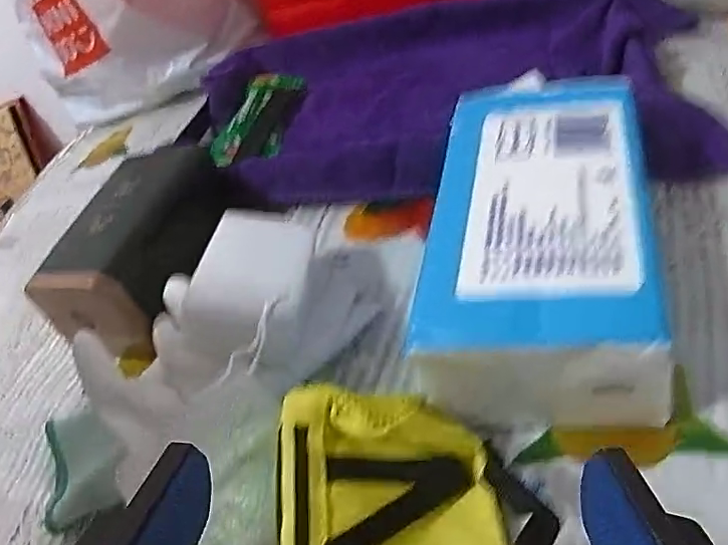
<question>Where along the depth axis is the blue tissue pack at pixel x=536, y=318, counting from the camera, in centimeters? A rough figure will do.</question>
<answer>Roughly 20 centimeters from the viewpoint.</answer>
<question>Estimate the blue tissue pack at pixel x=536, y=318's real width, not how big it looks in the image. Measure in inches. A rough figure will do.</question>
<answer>The blue tissue pack at pixel x=536, y=318: about 3 inches.</answer>
